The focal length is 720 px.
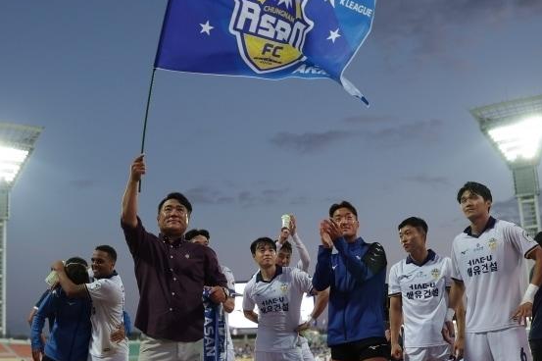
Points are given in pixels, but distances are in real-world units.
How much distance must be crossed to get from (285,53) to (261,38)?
34 cm

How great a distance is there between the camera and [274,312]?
7359 mm

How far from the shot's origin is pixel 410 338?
22.5 ft

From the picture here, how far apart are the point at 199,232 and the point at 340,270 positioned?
2219mm

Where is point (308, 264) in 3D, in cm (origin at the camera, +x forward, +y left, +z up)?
(754, -38, -87)

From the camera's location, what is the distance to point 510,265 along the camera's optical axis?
6.12m

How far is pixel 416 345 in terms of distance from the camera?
6.76 meters

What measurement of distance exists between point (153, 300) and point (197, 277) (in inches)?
16.8

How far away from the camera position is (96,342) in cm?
749

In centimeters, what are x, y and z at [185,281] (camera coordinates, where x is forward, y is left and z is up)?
(555, 66, -78)

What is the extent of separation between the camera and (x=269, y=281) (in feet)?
24.8

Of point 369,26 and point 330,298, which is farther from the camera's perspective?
point 369,26

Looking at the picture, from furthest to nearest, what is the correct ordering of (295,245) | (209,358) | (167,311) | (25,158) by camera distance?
(25,158), (295,245), (209,358), (167,311)

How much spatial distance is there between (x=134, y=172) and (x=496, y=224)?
3109 mm

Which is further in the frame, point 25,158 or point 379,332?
point 25,158

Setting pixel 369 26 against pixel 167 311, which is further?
pixel 369 26

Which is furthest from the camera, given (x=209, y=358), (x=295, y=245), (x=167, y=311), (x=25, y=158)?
(x=25, y=158)

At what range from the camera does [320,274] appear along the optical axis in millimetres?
6226

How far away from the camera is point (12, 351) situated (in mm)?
59595

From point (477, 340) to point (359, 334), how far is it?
99 centimetres

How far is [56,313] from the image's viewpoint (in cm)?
744

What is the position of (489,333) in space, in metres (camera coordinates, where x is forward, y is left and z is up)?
(6.05, -1.76, -1.24)

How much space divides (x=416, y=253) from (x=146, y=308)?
107 inches
